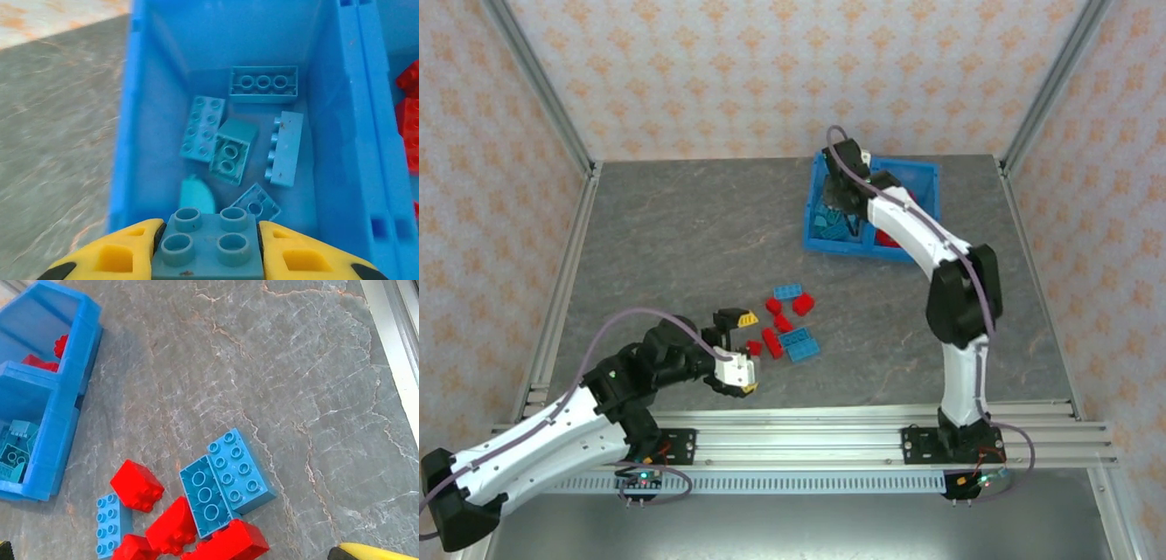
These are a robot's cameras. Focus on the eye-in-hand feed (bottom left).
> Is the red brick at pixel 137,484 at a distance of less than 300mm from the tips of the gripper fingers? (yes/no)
yes
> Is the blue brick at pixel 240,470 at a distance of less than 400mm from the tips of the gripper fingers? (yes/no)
yes
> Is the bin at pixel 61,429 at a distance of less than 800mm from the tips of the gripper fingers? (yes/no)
yes
